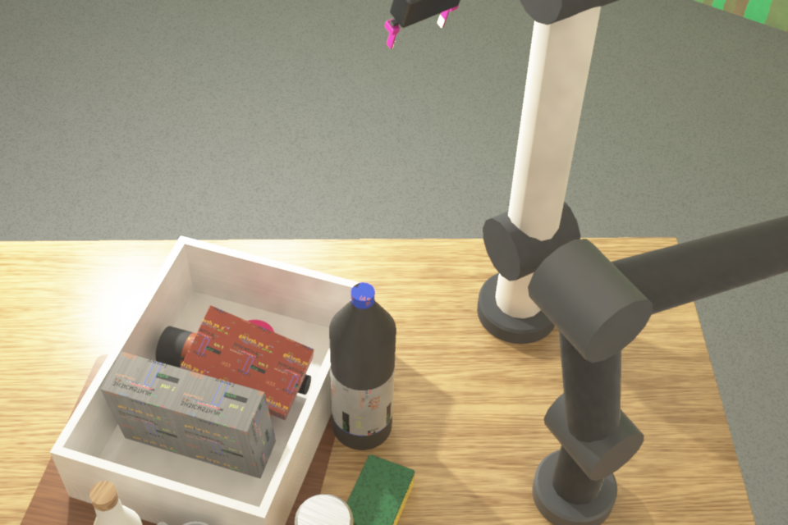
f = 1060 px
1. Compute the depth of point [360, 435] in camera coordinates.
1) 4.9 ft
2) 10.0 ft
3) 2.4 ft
1)
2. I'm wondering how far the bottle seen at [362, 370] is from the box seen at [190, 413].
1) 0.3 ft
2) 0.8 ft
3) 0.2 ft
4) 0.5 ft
2)
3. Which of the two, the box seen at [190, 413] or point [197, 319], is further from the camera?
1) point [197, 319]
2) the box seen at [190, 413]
1)
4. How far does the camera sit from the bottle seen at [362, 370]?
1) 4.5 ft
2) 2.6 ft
1)
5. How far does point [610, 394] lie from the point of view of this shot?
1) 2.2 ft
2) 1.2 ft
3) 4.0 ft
3)
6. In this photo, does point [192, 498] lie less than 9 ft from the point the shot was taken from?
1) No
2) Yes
2)
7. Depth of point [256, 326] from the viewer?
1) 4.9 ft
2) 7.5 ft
1)
